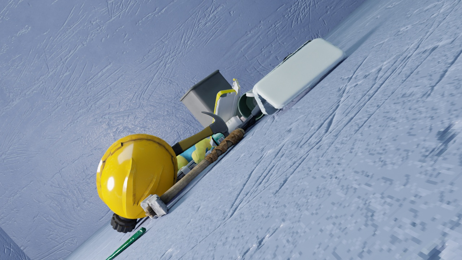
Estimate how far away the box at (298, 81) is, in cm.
74.9
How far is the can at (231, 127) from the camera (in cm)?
97.3
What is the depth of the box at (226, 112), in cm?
100.4
